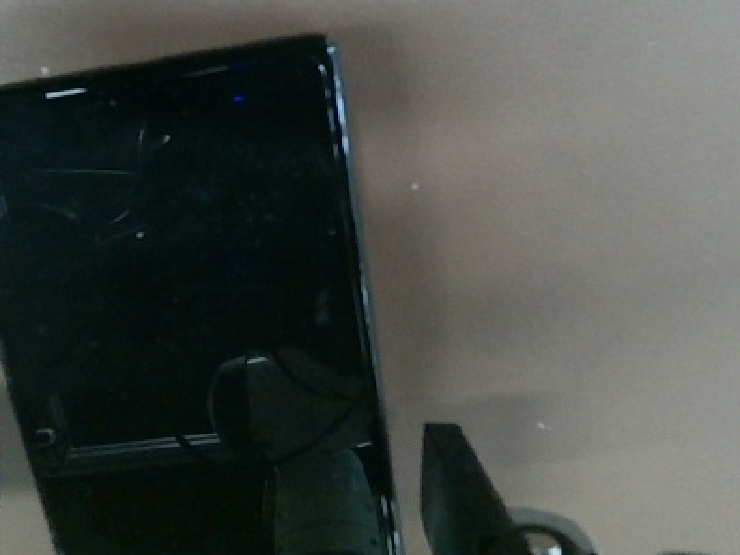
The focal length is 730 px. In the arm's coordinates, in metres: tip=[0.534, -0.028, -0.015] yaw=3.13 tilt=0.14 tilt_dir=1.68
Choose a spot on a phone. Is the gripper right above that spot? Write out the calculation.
Phone: pixel (157, 210)
Going straight down, the gripper lands at: (216, 439)
Offset right in the picture ≈ -0.008 m
Offset up in the picture ≈ 0.062 m
Picture right, in the arm's axes = (cos(yaw), sin(yaw)) = (cos(3.13), sin(3.13)) = (-1.000, 0.012)
Picture up, in the arm's axes = (-sin(yaw), cos(yaw)) = (-0.012, -1.000)
Move = offset right × picture right + offset up × picture up = -0.008 × (-1.000, 0.012) + 0.062 × (-0.012, -1.000) = (0.007, -0.062) m
Target = tip + move = (0.534, -0.028) + (0.007, -0.062) = (0.541, -0.090) m
Distance to move = √(0.007² + (-0.062)²) = 0.062 m
Lined up (within 0.02 m)? 0.062 ≥ 0.02, so no
